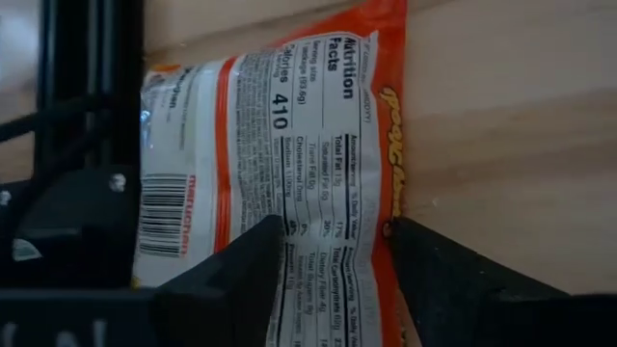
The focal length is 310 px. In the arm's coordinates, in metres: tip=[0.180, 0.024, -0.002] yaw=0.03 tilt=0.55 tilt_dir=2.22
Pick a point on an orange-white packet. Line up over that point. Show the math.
Orange-white packet: at (273, 134)
Where the gripper would land: (339, 230)
Error right in the image: about -0.021 m
Error up in the image: about 0.034 m
Image right, in the arm's axes = (cos(yaw), sin(yaw)) = (cos(0.03), sin(0.03)) = (1.000, 0.030)
Image up, in the arm's axes = (-sin(yaw), cos(yaw)) = (-0.030, 1.000)
Move = error right * image right + error up * image up = -0.021 * (1.000, 0.030) + 0.034 * (-0.030, 1.000) = (-0.022, 0.033) m
Target = tip + move = (0.180, 0.024) + (-0.022, 0.033) = (0.158, 0.057) m
Length of the move = sqrt((-0.022)^2 + 0.033^2) = 0.040 m
Lined up before the move (within 0.02 m)? 0.040 >= 0.02, so no
